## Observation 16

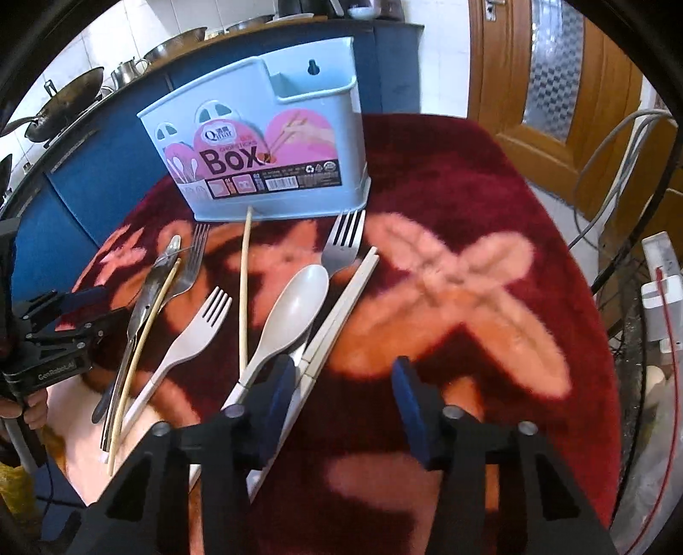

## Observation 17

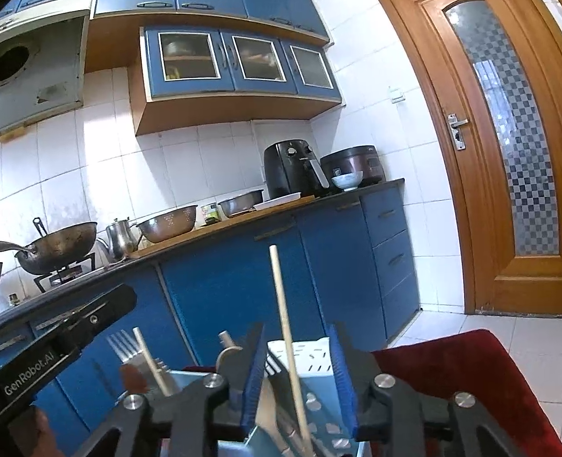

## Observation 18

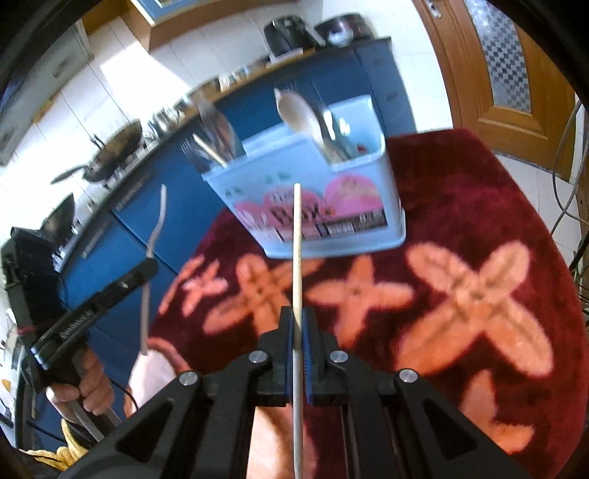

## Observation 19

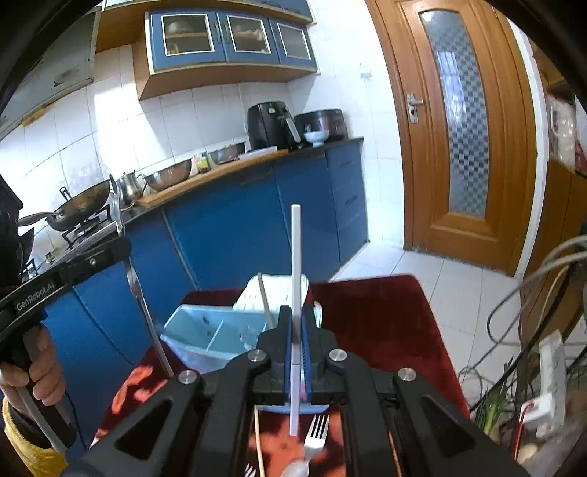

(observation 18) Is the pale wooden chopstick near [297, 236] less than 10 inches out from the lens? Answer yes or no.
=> Yes.
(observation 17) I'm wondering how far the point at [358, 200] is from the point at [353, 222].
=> About 4.2 inches.
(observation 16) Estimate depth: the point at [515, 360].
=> The camera is 4.6 inches from the point at [515, 360].
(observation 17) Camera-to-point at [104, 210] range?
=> Looks like 38.2 inches.
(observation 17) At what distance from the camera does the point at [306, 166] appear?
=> Approximately 46.8 inches.
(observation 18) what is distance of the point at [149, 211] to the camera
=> Around 22.7 inches.
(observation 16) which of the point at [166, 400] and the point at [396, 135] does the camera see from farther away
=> The point at [396, 135], it's more distant.
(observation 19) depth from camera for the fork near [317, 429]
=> Roughly 8.7 inches.
